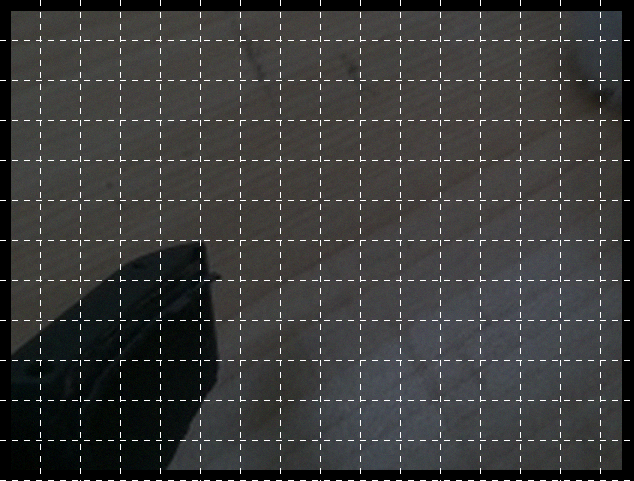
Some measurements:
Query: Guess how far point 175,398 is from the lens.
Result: Approx. 8.4 cm
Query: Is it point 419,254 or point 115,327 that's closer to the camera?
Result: Point 115,327
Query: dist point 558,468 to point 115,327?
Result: Approx. 8.1 cm
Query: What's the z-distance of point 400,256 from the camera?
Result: Approx. 12.7 cm
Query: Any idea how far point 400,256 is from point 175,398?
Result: Approx. 6.0 cm
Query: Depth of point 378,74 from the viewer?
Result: Approx. 14.8 cm
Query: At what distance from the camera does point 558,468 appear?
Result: Approx. 10.4 cm
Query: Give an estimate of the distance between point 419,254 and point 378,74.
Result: Approx. 5.0 cm
